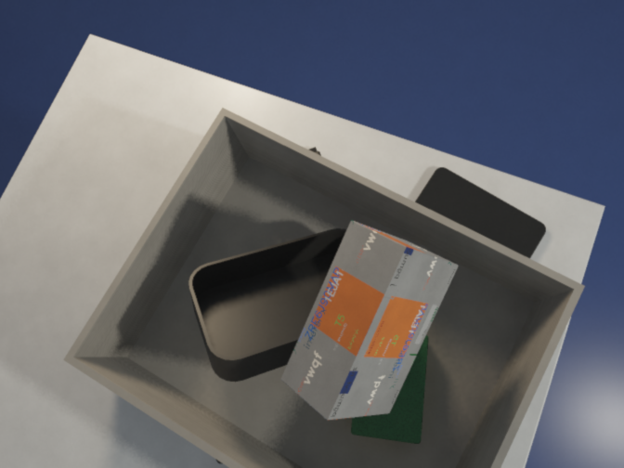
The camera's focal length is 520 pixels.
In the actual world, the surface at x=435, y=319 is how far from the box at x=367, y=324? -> Best guess: 21 cm.
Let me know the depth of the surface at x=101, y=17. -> It's roughly 186 cm from the lens.
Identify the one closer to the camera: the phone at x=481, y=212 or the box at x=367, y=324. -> That would be the box.
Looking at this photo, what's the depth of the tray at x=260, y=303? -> Roughly 57 cm from the viewpoint.
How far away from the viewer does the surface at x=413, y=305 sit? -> It's 45 cm away.
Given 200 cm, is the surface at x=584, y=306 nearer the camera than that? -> yes
